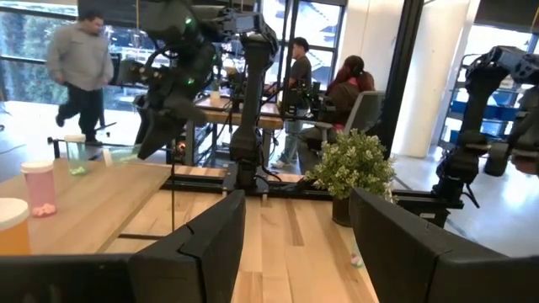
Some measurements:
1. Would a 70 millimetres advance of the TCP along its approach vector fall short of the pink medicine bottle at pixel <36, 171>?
Yes
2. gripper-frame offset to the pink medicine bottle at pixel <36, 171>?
265 millimetres to the left, 61 millimetres down and 169 millimetres forward
